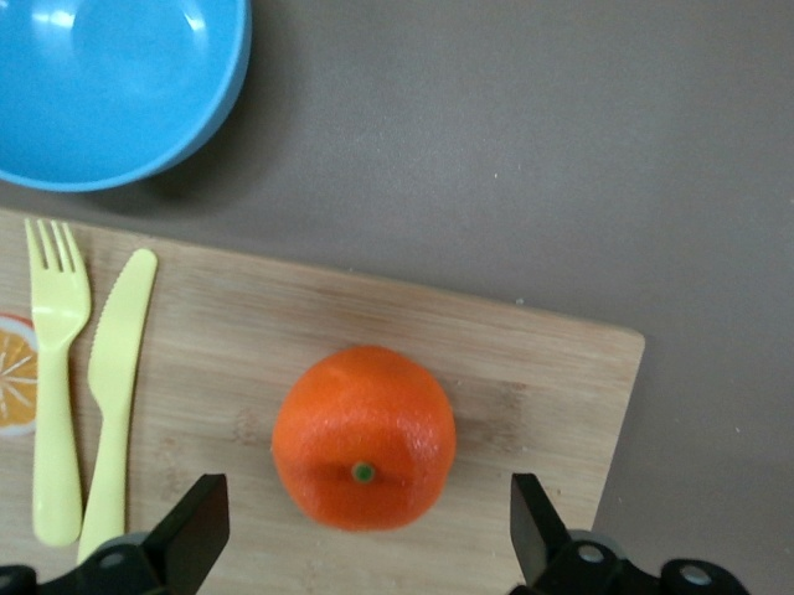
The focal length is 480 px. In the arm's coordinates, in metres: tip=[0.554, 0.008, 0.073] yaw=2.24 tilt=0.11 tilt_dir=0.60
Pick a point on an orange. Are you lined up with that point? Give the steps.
Orange: at (362, 438)
Spot straight below the gripper: (372, 469)
Gap right in the picture ≈ -0.004 m
Gap up in the picture ≈ 0.012 m
Picture right, in the arm's axes = (cos(yaw), sin(yaw)) = (cos(2.24), sin(2.24)) = (-0.620, 0.784)
Picture up, in the arm's axes = (-sin(yaw), cos(yaw)) = (-0.784, -0.620)
Move = gap right × picture right + gap up × picture up = -0.004 × (-0.620, 0.784) + 0.012 × (-0.784, -0.620) = (-0.007, -0.011) m
New position = tip + move = (0.554, 0.008) + (-0.007, -0.011) = (0.547, -0.003) m
Distance to move = √((-0.007)² + (-0.011)²) = 0.013 m
Lined up (within 0.02 m)? 0.013 < 0.02, so yes
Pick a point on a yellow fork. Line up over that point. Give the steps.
Yellow fork: at (56, 397)
Spot straight below the gripper: (372, 469)
Gap right in the picture ≈ -0.151 m
Gap up in the picture ≈ 0.011 m
Picture right, in the arm's axes = (cos(yaw), sin(yaw)) = (cos(2.24), sin(2.24)) = (-0.620, 0.784)
Picture up, in the arm's axes = (-sin(yaw), cos(yaw)) = (-0.784, -0.620)
Move = gap right × picture right + gap up × picture up = -0.151 × (-0.620, 0.784) + 0.011 × (-0.784, -0.620) = (0.085, -0.125) m
New position = tip + move = (0.554, 0.008) + (0.085, -0.125) = (0.639, -0.117) m
Distance to move = √(0.085² + (-0.125)²) = 0.151 m
Lined up before the move (within 0.02 m)? 0.151 ≥ 0.02, so no
